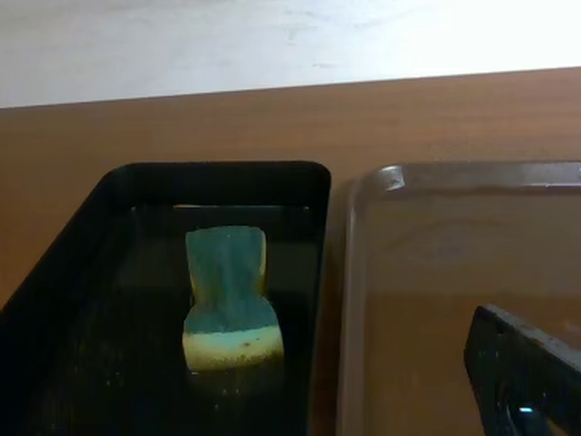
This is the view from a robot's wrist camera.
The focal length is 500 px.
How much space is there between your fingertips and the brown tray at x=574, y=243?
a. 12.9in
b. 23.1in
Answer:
a
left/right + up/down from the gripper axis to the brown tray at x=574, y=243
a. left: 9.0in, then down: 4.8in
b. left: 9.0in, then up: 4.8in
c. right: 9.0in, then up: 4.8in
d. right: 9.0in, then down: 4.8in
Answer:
d
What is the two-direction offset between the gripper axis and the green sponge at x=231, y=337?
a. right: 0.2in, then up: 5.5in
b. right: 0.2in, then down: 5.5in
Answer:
b
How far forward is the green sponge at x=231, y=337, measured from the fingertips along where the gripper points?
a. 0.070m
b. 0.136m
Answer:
b
